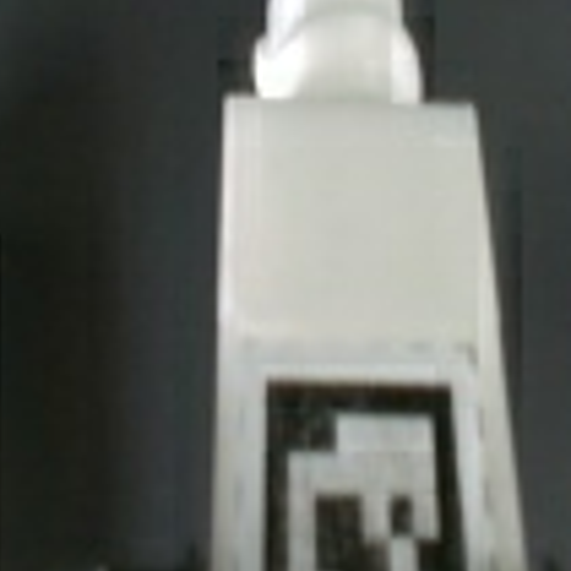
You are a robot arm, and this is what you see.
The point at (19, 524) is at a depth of 22.4 cm.
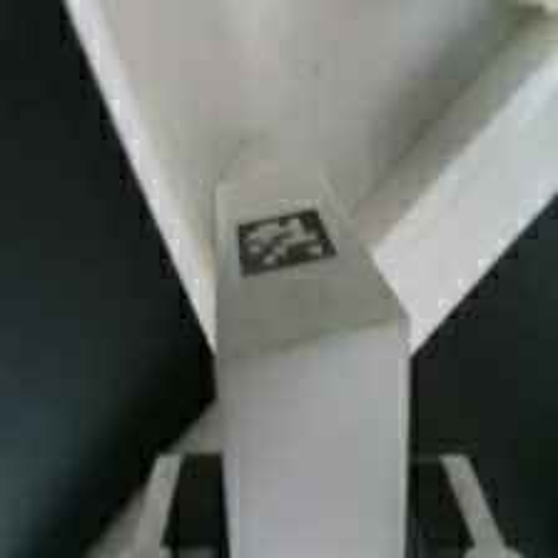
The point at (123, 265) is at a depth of 14.3 cm.
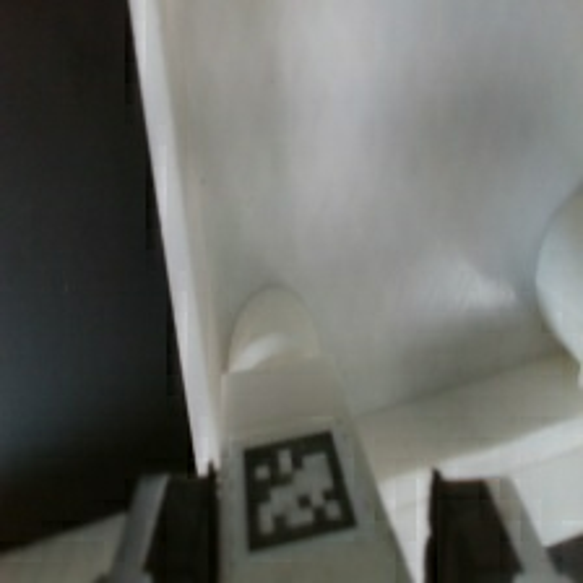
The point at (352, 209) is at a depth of 14.4 cm.
